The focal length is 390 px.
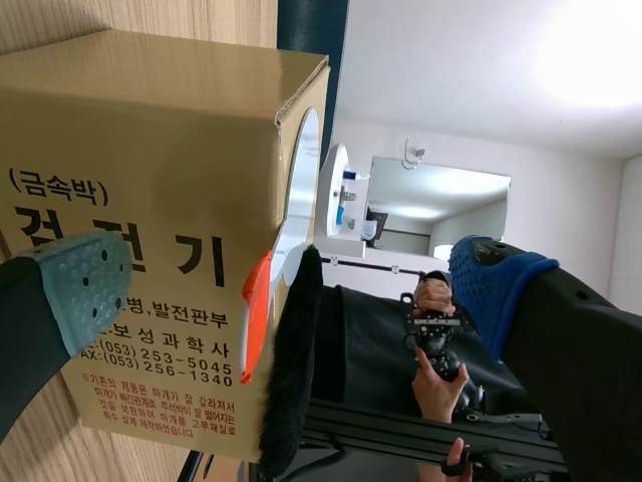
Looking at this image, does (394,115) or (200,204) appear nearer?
(200,204)

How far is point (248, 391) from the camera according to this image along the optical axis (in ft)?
0.524

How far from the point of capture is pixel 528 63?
5.397 feet

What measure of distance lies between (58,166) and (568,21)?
67.92 inches

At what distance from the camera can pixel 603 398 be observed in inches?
2.57

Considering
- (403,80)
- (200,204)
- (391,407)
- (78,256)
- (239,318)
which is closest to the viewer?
(78,256)

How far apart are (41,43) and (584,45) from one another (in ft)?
6.011

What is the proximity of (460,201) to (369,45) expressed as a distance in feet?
4.885

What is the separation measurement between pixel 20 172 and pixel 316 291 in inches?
4.67

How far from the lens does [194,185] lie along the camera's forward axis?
113 mm

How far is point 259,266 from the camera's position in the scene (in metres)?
0.096

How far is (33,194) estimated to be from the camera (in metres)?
0.123

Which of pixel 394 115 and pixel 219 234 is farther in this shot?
pixel 394 115

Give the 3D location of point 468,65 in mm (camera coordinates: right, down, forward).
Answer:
(632, -772, 1740)

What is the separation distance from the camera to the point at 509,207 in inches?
96.22

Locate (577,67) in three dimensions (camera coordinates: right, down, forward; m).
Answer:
(1.038, -0.710, 1.609)

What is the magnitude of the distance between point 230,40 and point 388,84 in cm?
187.8

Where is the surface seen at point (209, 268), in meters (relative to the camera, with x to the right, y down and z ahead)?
(-0.039, 0.010, 0.129)

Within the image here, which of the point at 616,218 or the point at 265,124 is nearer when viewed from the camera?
the point at 265,124

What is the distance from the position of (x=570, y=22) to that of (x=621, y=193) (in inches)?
56.36

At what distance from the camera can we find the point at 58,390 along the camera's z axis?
7.11 inches

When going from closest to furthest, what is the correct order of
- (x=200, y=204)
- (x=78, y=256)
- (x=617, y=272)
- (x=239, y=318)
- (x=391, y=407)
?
(x=78, y=256) → (x=200, y=204) → (x=239, y=318) → (x=391, y=407) → (x=617, y=272)

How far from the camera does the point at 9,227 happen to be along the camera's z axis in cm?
13.2
